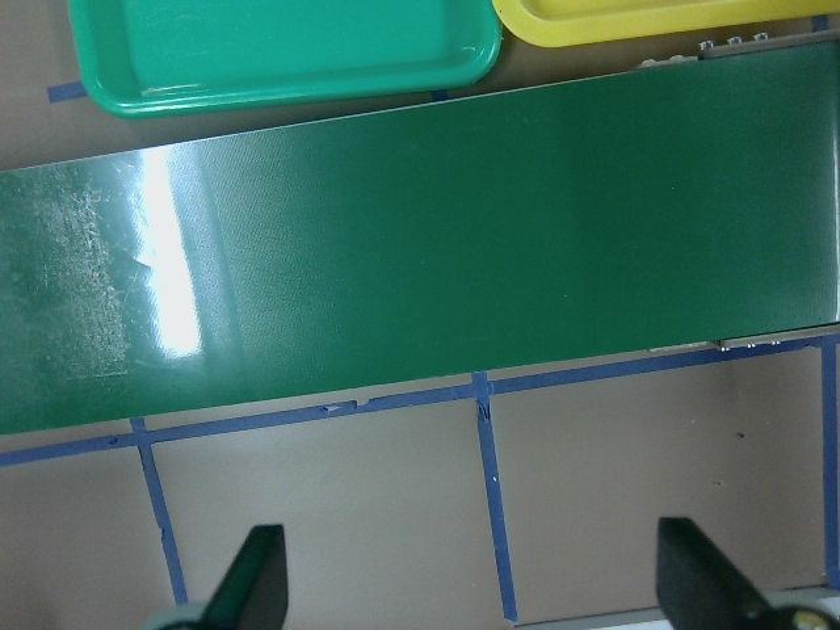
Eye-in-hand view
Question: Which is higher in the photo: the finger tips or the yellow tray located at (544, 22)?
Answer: The yellow tray located at (544, 22).

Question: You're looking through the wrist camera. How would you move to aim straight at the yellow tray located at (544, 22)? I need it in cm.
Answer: Right: 5.7 cm, up: 20.3 cm.

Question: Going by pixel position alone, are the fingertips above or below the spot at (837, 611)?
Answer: Above.

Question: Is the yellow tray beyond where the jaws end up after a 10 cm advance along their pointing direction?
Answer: Yes.

